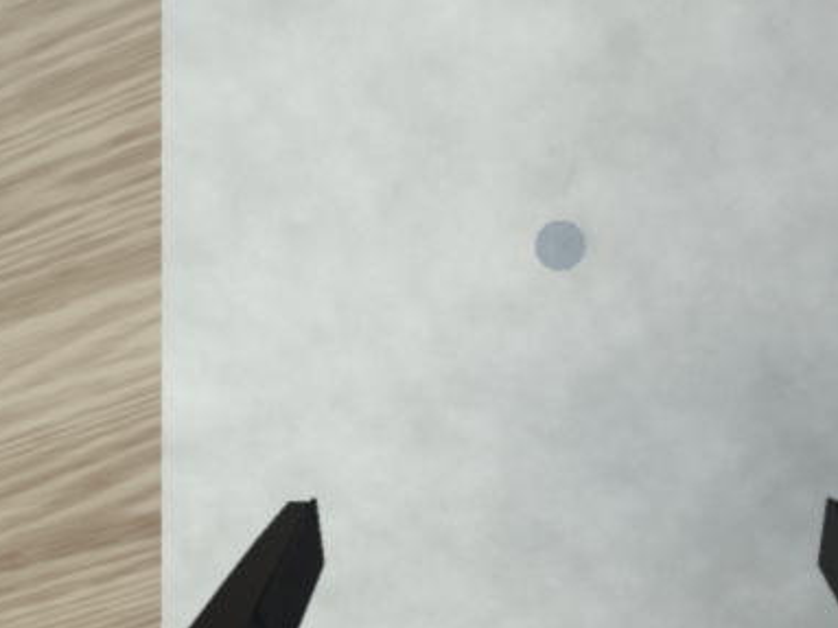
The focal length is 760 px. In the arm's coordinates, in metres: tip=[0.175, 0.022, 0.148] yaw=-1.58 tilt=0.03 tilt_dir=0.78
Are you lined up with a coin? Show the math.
Coin: pixel (559, 246)
Spot straight below the gripper: (560, 267)
Offset right in the picture ≈ 0.000 m
Offset up in the picture ≈ 0.010 m
Picture right, in the arm's axes = (cos(yaw), sin(yaw)) = (cos(-1.58), sin(-1.58)) = (-0.009, -1.000)
Picture up, in the arm's axes = (-sin(yaw), cos(yaw)) = (1.000, -0.009)
Move = offset right × picture right + offset up × picture up = 0.000 × (-0.009, -1.000) + 0.010 × (1.000, -0.009) = (0.010, 0.000) m
New position = tip + move = (0.175, 0.022) + (0.010, 0.000) = (0.185, 0.022) m
Distance to move = √(0.010² + 0.000²) = 0.010 m
Lined up (within 0.02 m)? 0.010 < 0.02, so yes
